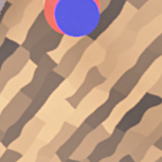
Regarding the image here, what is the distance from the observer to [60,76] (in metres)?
0.368

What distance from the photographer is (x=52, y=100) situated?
37.7 centimetres

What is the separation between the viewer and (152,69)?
0.378m

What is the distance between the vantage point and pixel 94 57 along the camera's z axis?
1.198 feet

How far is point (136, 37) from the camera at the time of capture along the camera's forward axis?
0.363 metres

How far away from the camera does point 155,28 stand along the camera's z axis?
0.362 metres
